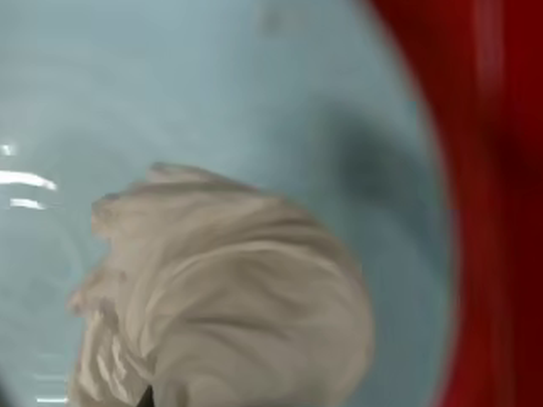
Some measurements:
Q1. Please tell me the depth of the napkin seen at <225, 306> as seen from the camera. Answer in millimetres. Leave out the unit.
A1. 105

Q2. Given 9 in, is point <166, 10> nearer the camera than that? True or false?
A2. True.

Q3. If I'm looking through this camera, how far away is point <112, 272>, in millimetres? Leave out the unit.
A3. 126

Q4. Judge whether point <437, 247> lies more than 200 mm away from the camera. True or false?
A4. False.

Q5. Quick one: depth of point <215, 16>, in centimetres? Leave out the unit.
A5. 10.8

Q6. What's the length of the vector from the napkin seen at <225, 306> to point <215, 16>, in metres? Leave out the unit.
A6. 0.057

